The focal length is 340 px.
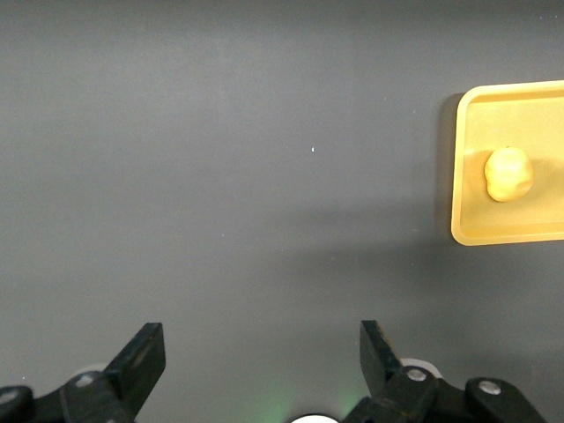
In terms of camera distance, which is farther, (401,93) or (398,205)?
(398,205)

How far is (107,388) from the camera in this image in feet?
0.33

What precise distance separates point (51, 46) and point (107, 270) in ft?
1.27

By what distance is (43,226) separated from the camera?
0.61 m

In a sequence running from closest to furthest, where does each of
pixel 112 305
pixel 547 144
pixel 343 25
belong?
1. pixel 343 25
2. pixel 547 144
3. pixel 112 305

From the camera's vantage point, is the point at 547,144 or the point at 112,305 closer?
the point at 547,144

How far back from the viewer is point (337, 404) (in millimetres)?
711

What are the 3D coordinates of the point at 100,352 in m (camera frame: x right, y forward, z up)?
(-0.370, 0.677, -0.274)

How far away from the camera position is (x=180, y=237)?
618 millimetres

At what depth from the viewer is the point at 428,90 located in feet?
1.83

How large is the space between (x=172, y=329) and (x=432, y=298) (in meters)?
0.51

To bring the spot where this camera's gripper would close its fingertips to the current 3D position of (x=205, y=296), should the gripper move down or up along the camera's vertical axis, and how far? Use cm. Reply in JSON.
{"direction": "down", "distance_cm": 9.2}

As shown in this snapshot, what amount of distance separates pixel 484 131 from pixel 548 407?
605mm

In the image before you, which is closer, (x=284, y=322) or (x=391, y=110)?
(x=391, y=110)

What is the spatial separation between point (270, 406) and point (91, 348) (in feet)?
1.26

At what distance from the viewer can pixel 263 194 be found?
0.60m

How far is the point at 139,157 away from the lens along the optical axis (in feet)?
1.91

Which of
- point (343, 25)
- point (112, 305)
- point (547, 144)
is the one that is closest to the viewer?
point (343, 25)

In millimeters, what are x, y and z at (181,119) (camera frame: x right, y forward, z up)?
(-171, 567, 160)

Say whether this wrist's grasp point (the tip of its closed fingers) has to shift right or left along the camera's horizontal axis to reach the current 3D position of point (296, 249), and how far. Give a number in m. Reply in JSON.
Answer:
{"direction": "right", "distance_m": 0.032}

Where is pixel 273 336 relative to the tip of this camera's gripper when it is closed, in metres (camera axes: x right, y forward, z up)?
(-0.012, 0.506, -0.175)

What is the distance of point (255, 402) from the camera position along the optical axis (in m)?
0.71

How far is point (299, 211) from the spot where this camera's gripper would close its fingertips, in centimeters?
45.0

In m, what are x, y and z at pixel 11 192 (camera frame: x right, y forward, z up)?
(-0.480, 0.595, 0.040)

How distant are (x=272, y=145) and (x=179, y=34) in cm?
22.6

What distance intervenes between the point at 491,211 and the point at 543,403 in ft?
1.48

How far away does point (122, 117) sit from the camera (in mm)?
565
